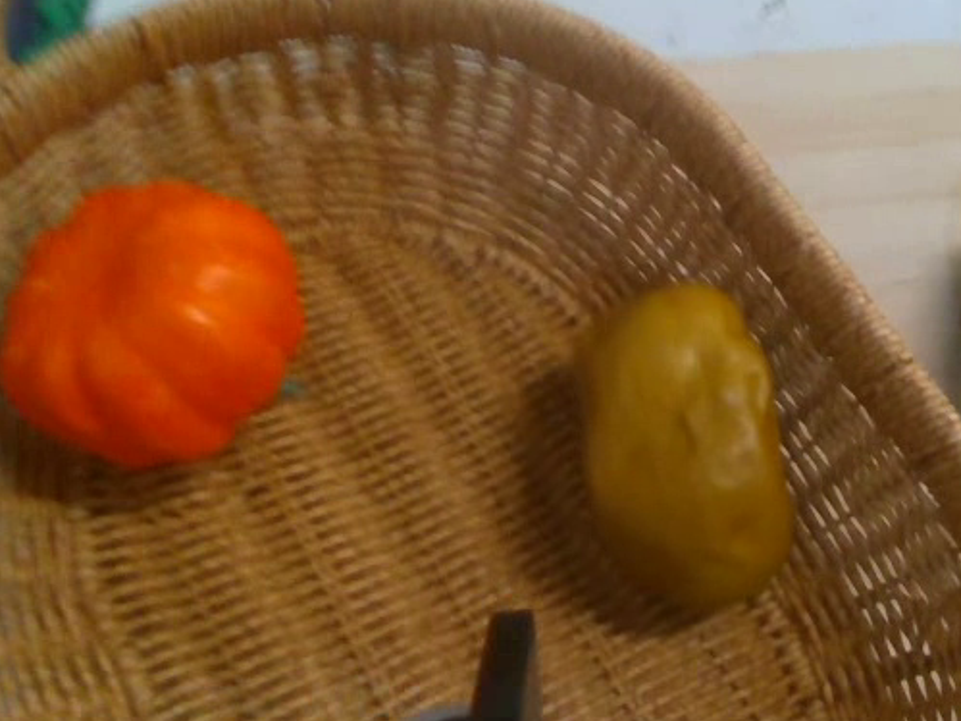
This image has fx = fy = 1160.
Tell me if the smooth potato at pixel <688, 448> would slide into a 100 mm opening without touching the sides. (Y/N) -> Y
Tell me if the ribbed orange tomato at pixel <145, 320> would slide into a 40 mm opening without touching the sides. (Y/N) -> N
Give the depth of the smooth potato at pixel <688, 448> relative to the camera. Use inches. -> 12.3 in.
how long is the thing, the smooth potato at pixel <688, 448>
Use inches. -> Looks like 3.7 in.
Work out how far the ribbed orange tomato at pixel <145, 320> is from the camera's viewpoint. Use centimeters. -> Roughly 30.7 cm.
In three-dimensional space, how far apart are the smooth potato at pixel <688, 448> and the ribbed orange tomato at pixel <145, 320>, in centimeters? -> Around 14.7 cm.
